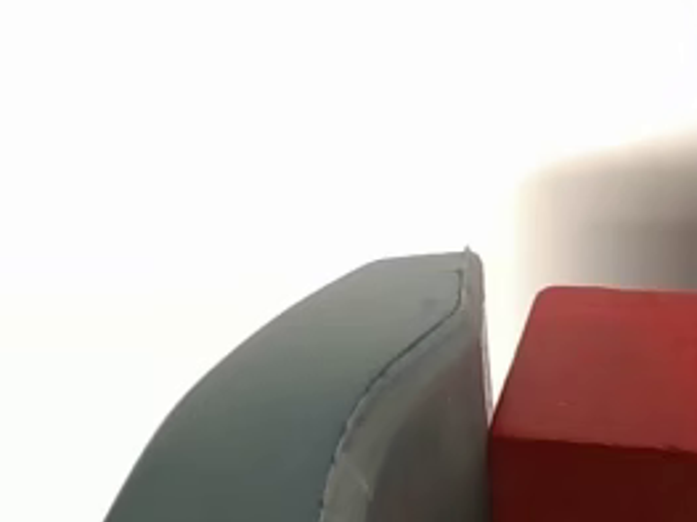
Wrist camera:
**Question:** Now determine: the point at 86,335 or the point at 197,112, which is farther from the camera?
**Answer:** point at 86,335

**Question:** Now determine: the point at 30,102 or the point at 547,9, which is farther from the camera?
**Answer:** point at 30,102

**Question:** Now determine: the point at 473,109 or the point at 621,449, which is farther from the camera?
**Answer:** point at 473,109

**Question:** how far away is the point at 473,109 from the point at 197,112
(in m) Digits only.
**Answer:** 0.059

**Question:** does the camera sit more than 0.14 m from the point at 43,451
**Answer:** yes

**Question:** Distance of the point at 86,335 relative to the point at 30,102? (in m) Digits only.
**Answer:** 0.058

